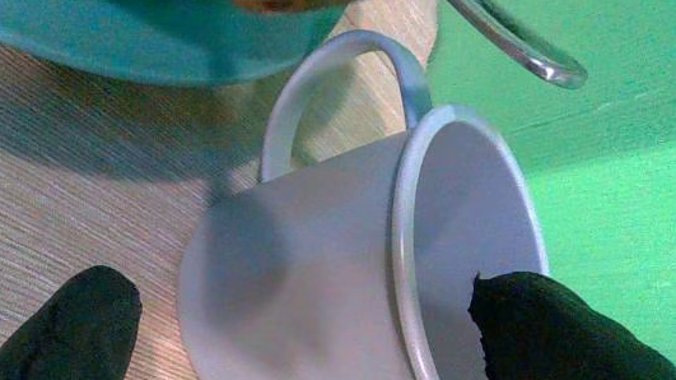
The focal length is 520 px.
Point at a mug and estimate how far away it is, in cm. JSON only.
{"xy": [327, 278], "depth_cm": 11.2}
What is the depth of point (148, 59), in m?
0.110
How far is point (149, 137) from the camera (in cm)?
14.7
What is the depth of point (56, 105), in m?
0.129
